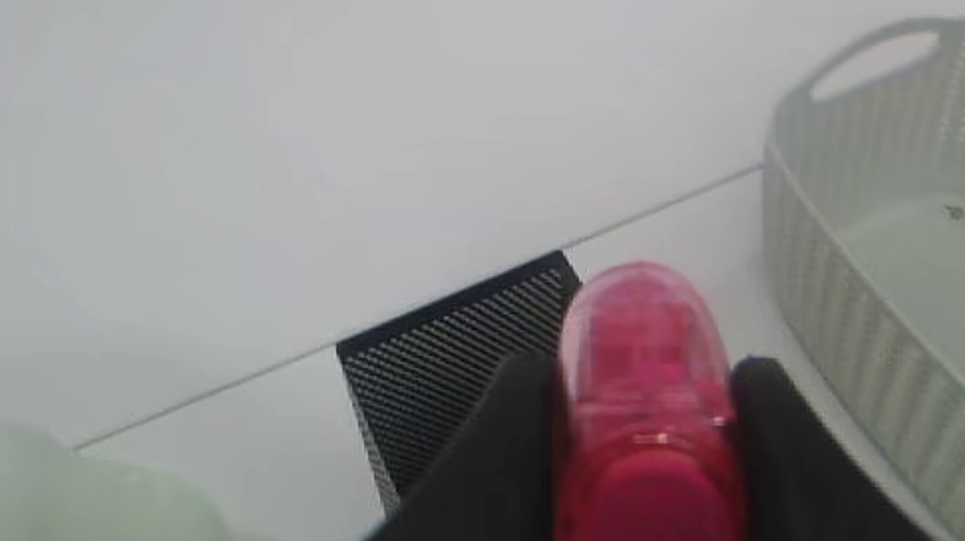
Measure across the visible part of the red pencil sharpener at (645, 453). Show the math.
Physical size ≈ 1.7 cm
Endpoints: (559, 452), (734, 456)
Size in pixels = √((734 - 559)² + (456 - 452)²) = 175 px
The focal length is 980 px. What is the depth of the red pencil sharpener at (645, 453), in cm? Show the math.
Distance from the camera = focal length × physical size / size in pixels = 980 × 1.7 / 175 = 9.5 cm
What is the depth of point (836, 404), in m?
0.39
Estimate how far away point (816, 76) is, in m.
0.38
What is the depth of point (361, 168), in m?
0.46
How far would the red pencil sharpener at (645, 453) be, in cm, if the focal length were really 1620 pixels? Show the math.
Distance from the camera = focal length × physical size / size in pixels = 1620 × 1.7 / 175 = 15.7 cm
